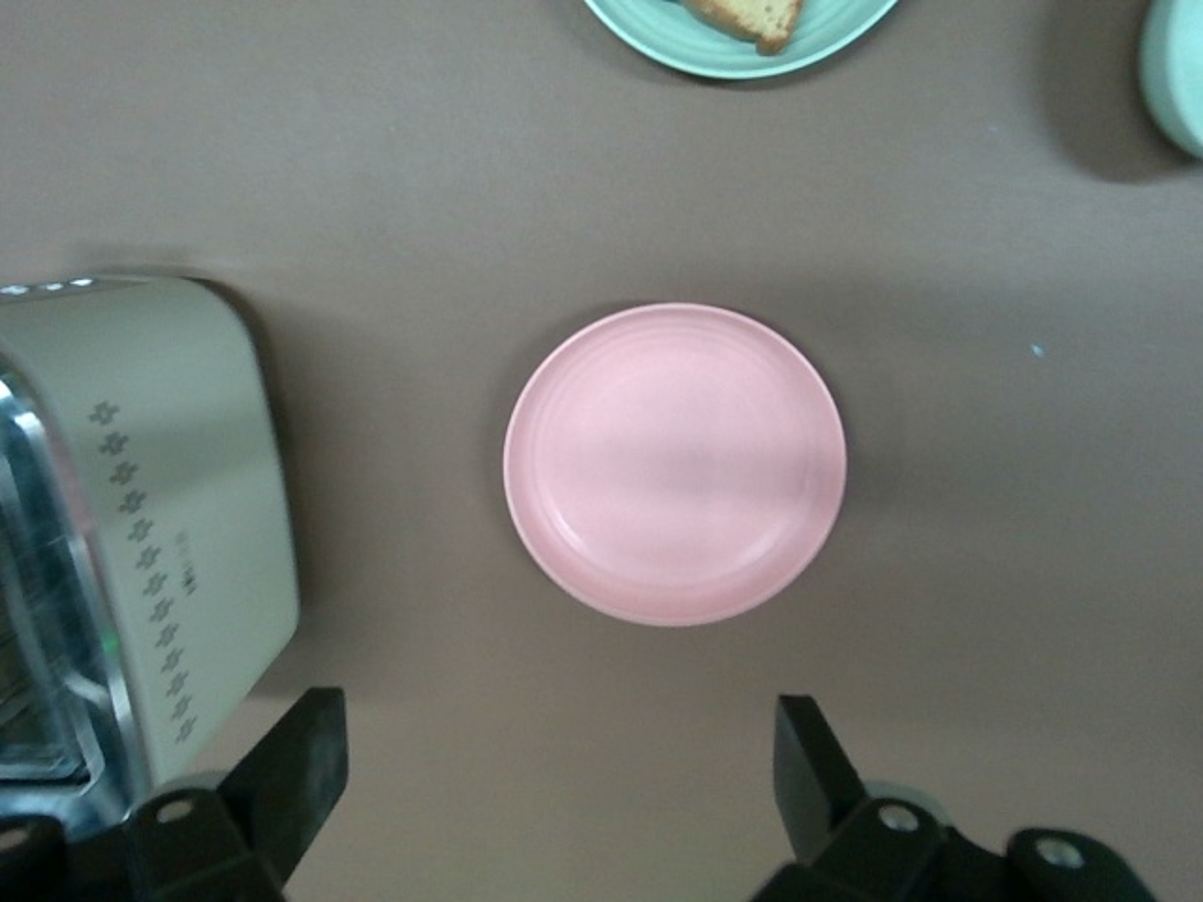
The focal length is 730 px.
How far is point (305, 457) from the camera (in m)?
0.454
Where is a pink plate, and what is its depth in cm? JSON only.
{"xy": [673, 442], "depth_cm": 44.2}
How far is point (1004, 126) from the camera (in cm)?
38.0
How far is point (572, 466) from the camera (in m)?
0.448
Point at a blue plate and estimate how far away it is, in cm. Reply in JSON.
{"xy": [662, 29], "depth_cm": 36.3}
